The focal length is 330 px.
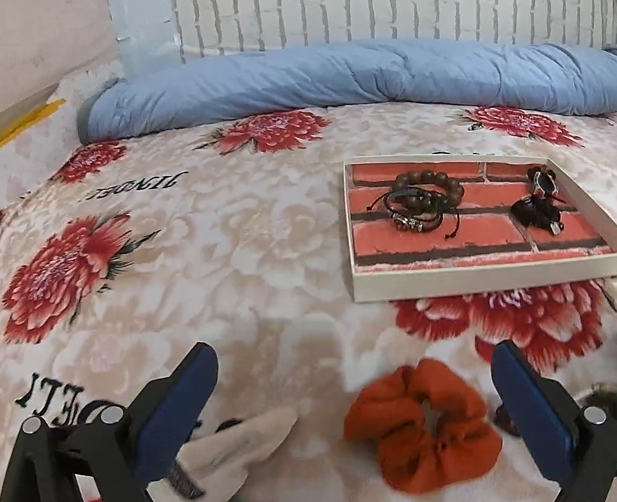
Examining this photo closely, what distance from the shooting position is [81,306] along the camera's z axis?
328 millimetres

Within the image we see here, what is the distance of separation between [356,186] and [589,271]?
0.314m

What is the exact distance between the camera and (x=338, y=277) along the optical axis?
1.045 ft

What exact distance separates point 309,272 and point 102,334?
23.1 cm

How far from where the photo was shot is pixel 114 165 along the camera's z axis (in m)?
0.731

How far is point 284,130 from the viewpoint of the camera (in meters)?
0.673

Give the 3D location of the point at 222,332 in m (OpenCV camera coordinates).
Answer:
(-0.077, 0.071, 0.281)

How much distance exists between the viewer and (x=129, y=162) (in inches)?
27.78

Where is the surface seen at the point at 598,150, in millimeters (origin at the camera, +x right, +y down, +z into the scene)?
(610, -221, 487)

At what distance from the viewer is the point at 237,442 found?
0.188 m

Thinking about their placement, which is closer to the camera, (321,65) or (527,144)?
(527,144)

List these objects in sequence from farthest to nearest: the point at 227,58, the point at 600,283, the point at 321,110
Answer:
the point at 227,58 > the point at 321,110 > the point at 600,283

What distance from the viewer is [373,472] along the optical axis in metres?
0.174

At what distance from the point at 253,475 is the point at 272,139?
58.7 cm

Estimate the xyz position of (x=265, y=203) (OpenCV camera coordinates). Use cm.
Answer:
(-5.7, -6.2, 44.1)

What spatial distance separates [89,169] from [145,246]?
0.557 metres

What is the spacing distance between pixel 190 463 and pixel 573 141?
82.2 cm

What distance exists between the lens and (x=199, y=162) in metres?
0.603

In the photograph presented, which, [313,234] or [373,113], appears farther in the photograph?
[373,113]

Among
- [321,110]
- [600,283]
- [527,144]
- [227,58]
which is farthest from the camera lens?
[227,58]

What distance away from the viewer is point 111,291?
0.340 m

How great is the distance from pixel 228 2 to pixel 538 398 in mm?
1356

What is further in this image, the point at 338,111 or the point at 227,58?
the point at 227,58
